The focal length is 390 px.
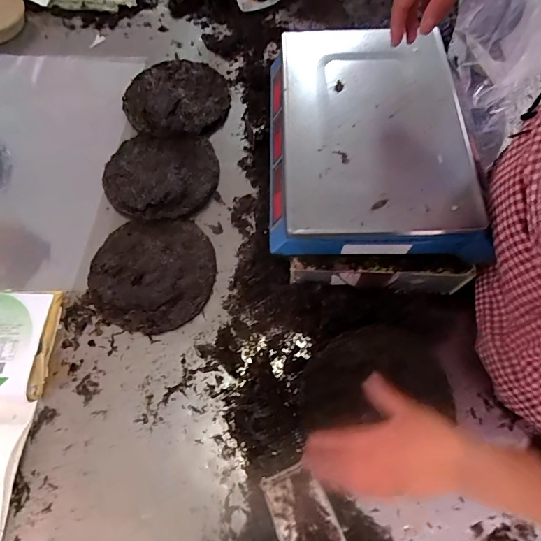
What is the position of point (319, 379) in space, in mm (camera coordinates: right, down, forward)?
(66, 145, 522)

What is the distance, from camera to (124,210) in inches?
26.50

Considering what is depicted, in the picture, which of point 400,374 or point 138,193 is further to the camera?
point 138,193

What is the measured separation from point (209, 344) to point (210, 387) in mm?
63

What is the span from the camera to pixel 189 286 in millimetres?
618

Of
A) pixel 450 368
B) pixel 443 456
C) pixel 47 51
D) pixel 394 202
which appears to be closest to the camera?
pixel 443 456

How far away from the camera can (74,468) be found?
20.70 inches

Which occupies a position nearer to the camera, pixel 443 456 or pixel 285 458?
pixel 443 456

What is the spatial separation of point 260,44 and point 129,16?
0.314m

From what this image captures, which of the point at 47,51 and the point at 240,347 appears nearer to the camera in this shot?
the point at 240,347

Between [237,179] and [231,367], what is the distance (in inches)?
13.22

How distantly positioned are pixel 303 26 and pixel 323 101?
465 mm

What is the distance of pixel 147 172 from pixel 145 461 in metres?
0.471

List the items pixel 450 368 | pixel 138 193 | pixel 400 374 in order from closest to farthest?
pixel 400 374, pixel 450 368, pixel 138 193

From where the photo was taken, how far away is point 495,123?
1064mm

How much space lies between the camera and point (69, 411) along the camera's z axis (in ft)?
1.825

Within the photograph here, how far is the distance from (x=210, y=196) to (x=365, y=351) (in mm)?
372

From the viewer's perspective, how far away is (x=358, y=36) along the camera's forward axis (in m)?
0.568

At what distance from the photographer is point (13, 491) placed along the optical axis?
0.516 metres

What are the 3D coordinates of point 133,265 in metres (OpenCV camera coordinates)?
(-0.222, -0.009, 0.636)

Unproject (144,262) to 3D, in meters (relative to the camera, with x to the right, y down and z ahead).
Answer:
(-0.206, -0.013, 0.638)

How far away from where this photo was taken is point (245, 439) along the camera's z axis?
530 millimetres

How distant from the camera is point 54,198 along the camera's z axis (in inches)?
33.18
